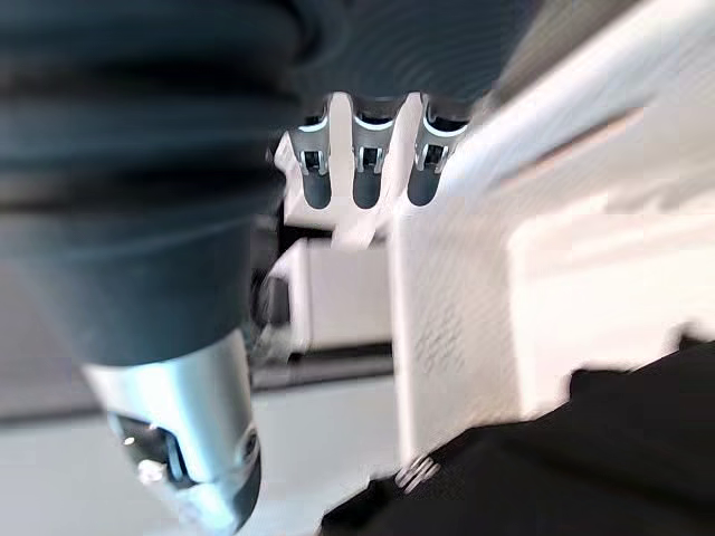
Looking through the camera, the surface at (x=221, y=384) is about 0.085 m away.
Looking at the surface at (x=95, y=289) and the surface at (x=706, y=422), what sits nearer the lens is the surface at (x=95, y=289).
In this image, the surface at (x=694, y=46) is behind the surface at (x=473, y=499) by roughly 0.048 m.
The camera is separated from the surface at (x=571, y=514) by 0.113 m.
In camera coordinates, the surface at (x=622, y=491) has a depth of 0.111 m.
